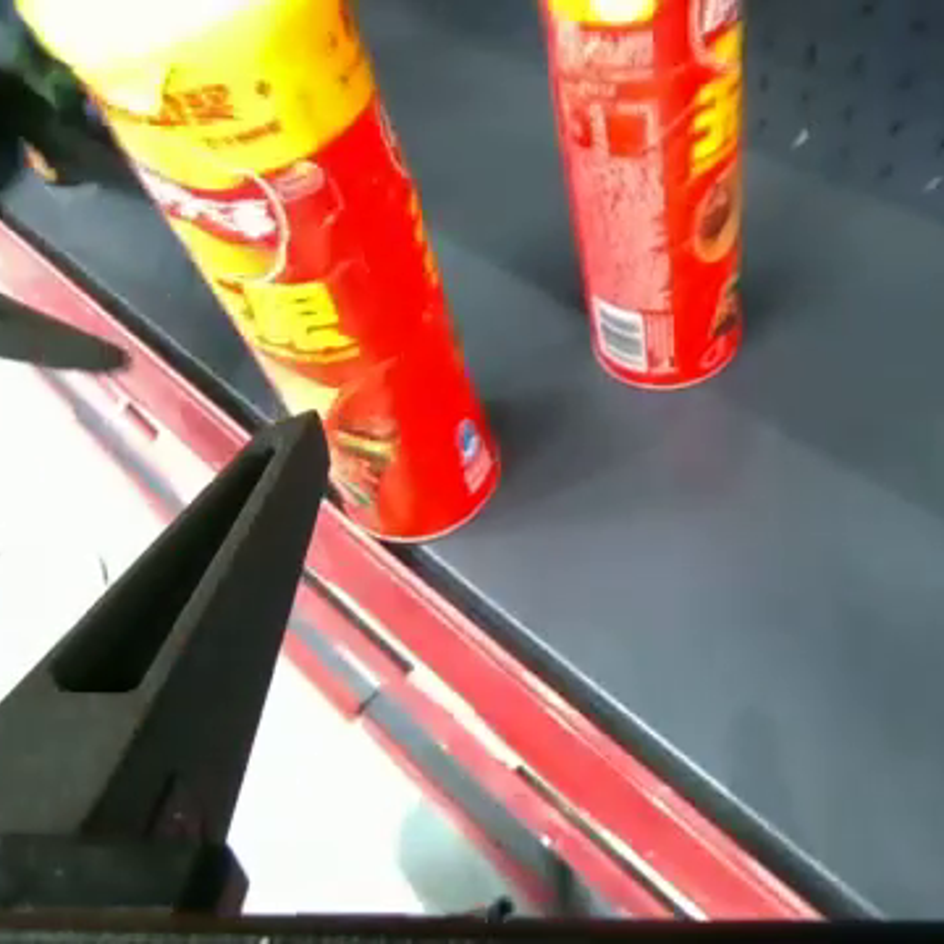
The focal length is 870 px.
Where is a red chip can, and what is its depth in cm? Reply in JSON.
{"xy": [646, 53], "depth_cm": 24.7}
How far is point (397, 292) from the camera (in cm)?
23.9
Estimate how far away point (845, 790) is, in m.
0.268
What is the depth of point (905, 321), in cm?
38.0
